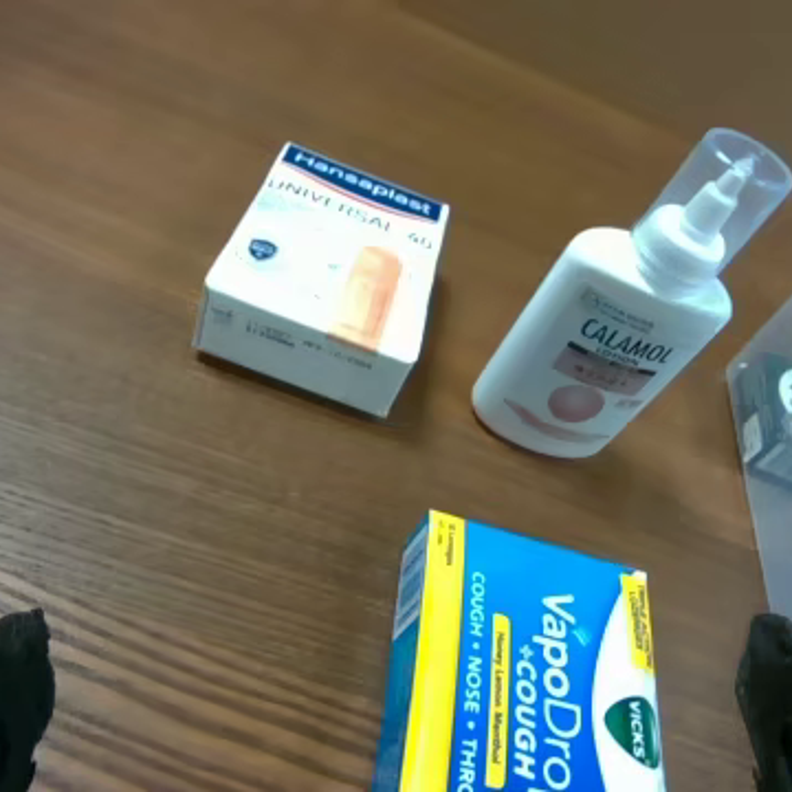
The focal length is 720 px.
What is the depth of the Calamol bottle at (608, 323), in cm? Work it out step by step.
Actual span ≈ 14.0 cm
Edges: (502, 434), (774, 152)
Apparent span = √((774 − 502)² + (434 − 152)²) = 392 px
Depth = focal length × actual span / apparent span = 720 × 14.0 / 392 = 25.7 cm
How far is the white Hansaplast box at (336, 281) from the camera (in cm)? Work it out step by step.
Actual span ≈ 7.8 cm
Edges: (228, 239), (425, 317)
Apparent span = √((425 − 228)² + (317 − 239)²) = 212 px
Depth = focal length × actual span / apparent span = 720 × 7.8 / 212 = 26.5 cm
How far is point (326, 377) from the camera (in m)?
0.269
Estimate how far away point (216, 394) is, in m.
0.268
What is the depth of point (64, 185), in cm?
31.0
